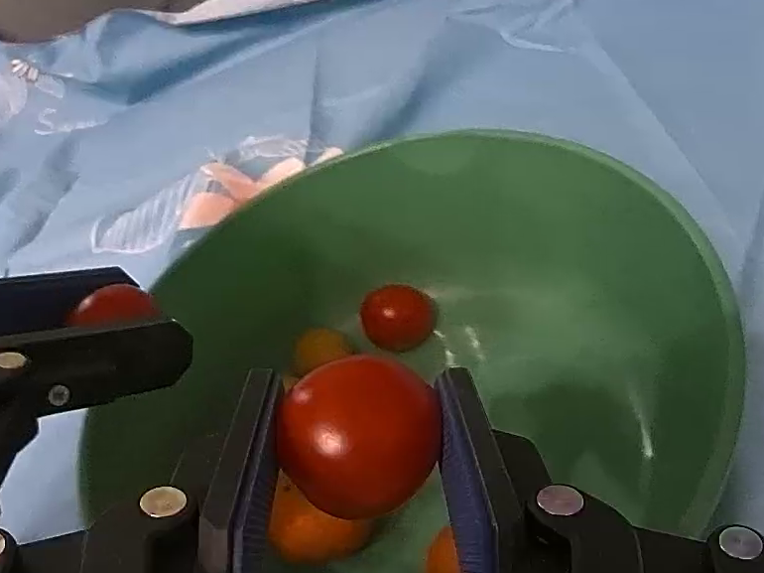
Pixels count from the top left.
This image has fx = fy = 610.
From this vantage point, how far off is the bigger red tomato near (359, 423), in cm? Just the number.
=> 10.1
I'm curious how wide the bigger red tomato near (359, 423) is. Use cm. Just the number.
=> 3.0
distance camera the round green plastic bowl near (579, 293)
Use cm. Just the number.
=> 22.0
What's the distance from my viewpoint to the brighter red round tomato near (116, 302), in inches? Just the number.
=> 5.9
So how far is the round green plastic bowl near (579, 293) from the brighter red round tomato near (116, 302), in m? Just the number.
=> 0.162
